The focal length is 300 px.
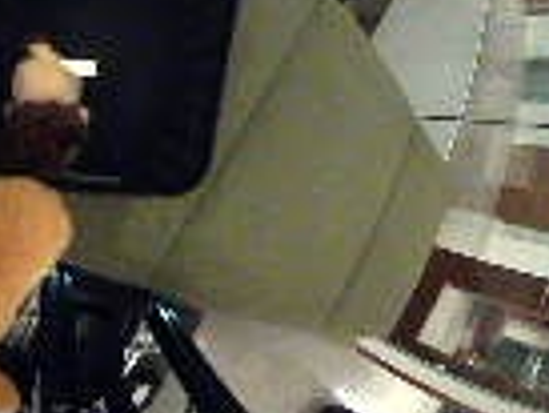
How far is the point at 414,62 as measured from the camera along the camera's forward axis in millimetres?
3121

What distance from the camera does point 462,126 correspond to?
2.47m

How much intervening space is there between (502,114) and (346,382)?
8.489 ft

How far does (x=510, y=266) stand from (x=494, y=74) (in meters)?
1.86

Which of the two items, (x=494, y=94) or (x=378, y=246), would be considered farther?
(x=494, y=94)

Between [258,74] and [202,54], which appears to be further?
[258,74]

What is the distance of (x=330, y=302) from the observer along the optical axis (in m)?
0.90

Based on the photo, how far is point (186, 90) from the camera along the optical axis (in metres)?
0.39

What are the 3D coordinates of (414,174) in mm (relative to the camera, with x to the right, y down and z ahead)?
(498, -94, 1016)

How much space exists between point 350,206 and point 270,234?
26.8 centimetres

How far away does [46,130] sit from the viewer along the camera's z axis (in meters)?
0.25

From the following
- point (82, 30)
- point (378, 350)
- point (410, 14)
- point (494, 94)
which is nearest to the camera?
point (82, 30)

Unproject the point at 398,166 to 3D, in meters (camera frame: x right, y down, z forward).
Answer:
(0.400, -0.113, 0.926)

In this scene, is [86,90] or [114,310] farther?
[114,310]

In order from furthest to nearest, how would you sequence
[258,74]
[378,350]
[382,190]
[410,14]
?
[410,14] > [378,350] > [382,190] > [258,74]

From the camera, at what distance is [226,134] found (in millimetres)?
520

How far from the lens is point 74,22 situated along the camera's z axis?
0.30 m

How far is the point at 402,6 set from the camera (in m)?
3.62

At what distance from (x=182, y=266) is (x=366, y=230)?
565 mm

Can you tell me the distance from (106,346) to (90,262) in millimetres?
298

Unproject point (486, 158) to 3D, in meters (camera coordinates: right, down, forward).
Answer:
(1.810, -0.300, 2.234)

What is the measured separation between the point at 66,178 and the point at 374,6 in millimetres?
5336

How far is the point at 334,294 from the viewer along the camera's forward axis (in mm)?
897
